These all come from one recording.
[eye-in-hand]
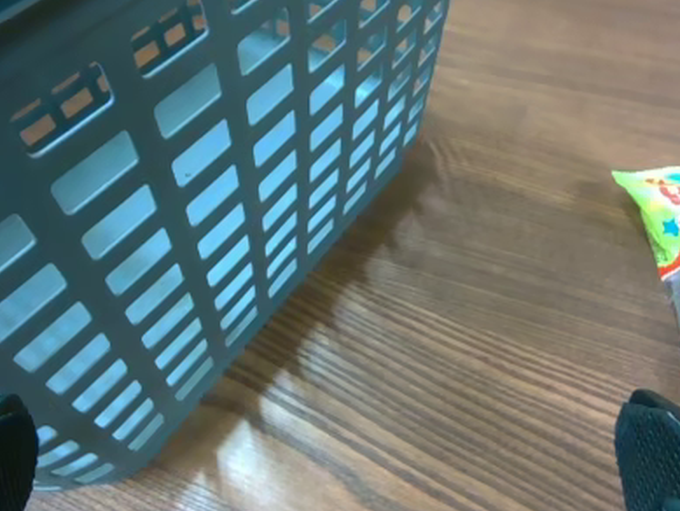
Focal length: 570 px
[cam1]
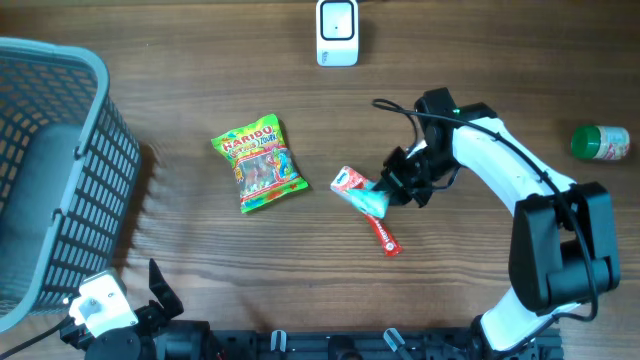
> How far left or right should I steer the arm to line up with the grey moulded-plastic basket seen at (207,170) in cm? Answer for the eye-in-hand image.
4.2 cm to the left
